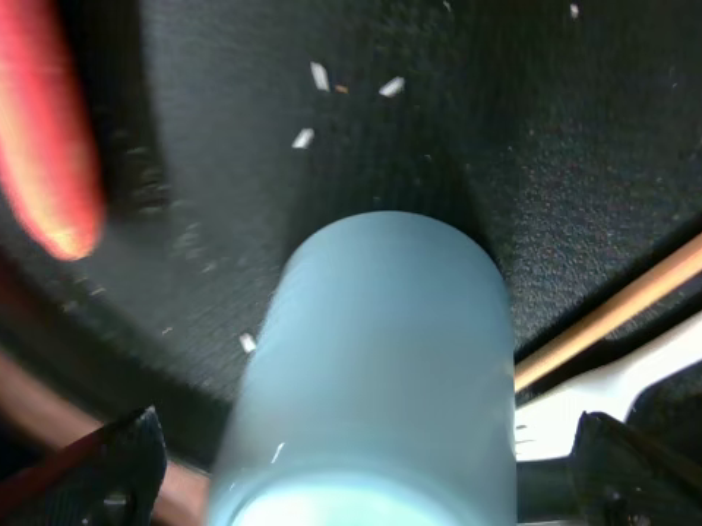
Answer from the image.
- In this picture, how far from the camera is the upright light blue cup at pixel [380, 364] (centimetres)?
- About 11 cm.
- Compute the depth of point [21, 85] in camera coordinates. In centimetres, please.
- It's about 13 cm away.
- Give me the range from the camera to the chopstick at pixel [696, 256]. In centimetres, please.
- Its depth is about 13 cm.
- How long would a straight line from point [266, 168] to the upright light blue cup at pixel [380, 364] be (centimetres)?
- roughly 8 cm
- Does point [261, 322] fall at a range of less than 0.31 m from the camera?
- Yep.
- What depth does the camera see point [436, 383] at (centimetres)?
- About 11 cm from the camera.
